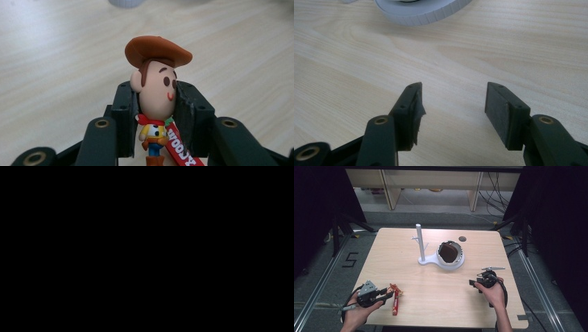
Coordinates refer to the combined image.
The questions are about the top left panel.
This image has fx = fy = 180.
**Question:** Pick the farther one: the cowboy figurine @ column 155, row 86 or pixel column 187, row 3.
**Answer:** pixel column 187, row 3

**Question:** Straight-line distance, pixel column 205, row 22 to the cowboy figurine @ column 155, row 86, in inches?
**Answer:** approximately 9.5 in

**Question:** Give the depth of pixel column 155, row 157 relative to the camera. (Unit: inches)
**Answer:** approximately 3.4 in

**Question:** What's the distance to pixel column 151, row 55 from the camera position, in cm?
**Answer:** approximately 9.7 cm

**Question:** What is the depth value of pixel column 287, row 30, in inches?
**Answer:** approximately 12.2 in

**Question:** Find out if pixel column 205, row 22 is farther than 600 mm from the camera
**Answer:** no

